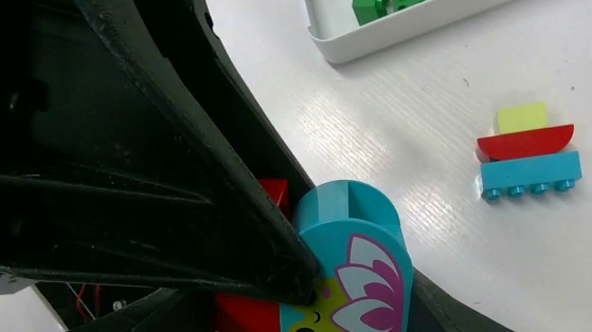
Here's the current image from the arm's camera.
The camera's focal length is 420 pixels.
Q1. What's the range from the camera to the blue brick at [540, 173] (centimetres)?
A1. About 28.5cm.

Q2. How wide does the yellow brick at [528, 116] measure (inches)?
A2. About 0.7in.

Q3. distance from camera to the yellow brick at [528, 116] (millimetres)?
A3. About 291mm.

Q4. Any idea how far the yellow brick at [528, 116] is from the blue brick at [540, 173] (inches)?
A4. About 1.6in.

